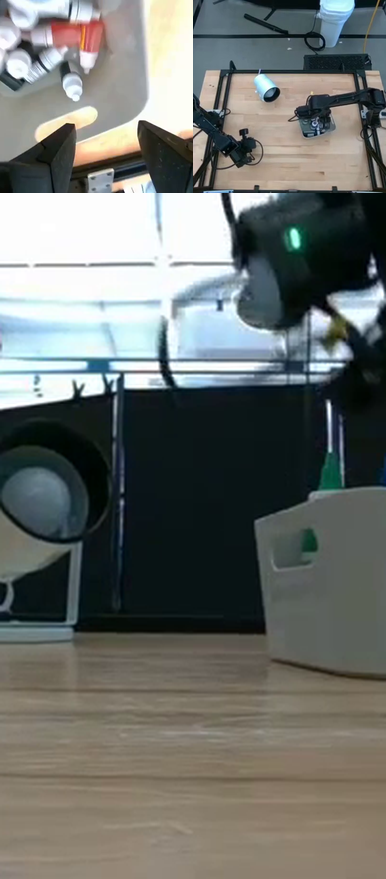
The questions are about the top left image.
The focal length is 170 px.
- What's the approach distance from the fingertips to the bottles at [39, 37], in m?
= 0.055
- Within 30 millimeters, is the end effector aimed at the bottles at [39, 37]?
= no
